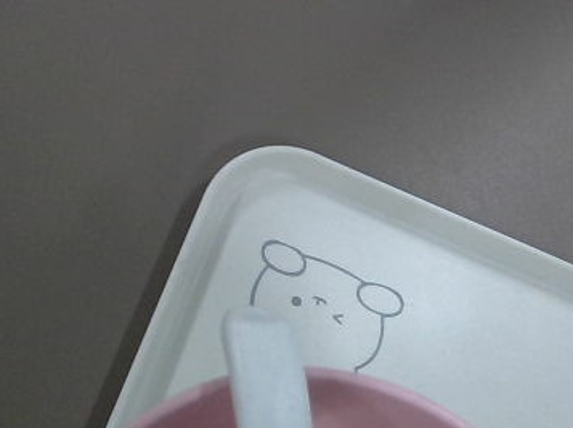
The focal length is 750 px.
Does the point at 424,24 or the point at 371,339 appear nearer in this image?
the point at 371,339

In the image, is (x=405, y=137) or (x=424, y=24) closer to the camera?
(x=405, y=137)

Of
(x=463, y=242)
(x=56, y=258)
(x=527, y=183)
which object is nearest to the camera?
(x=56, y=258)

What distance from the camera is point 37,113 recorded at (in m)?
0.28

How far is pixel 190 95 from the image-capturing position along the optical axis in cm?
30.4

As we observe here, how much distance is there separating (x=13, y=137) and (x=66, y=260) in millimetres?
53

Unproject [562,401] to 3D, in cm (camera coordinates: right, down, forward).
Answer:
(10.8, 7.3, 30.3)

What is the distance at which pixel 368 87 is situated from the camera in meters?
0.33

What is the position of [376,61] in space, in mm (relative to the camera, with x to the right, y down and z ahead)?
(40, -68, 336)

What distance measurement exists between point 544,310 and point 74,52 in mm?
219

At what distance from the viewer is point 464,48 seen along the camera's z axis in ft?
1.16

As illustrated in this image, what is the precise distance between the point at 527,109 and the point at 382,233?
101 millimetres

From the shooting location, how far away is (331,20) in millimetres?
337

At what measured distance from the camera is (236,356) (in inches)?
6.04

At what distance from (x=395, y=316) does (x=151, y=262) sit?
97 millimetres

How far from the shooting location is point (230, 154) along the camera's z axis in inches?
11.80

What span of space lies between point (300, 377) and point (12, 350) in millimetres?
138

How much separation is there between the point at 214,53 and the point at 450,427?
0.18 meters

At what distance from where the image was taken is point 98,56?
29.7 centimetres

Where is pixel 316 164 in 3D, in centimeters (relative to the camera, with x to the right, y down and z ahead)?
(1.2, -2.0, 30.4)

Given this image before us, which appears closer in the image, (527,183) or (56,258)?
(56,258)

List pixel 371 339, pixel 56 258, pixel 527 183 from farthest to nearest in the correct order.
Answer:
pixel 527 183 → pixel 371 339 → pixel 56 258

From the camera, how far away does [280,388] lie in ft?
0.49
